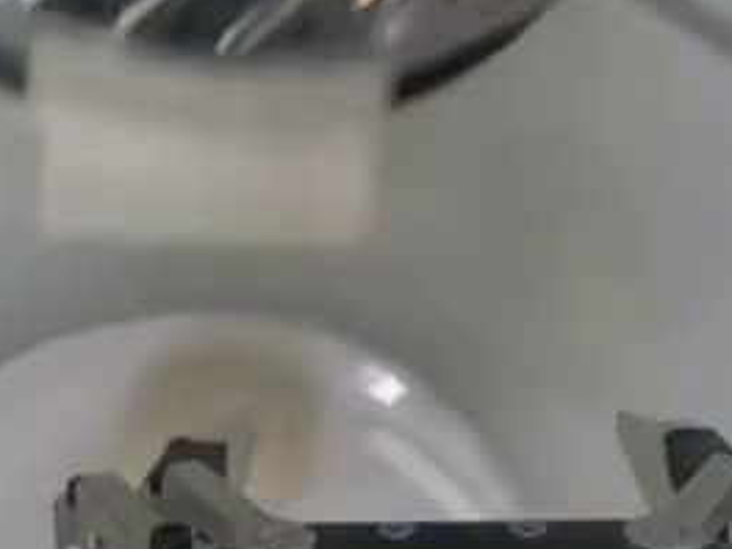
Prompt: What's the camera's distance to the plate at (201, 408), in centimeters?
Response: around 39.8 centimetres

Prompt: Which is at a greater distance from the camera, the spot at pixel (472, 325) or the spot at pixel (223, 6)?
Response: the spot at pixel (472, 325)

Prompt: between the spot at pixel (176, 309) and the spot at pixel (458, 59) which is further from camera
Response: the spot at pixel (176, 309)

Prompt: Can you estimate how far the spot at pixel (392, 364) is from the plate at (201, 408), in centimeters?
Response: around 8.5 centimetres

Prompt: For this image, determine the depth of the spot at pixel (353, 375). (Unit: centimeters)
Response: around 40.5 centimetres

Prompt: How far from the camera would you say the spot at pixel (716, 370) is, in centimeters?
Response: around 45.9 centimetres

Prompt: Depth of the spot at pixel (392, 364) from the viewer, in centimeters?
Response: around 40.8 centimetres

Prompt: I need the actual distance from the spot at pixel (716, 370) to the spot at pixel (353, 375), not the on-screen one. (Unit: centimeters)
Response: around 19.1 centimetres

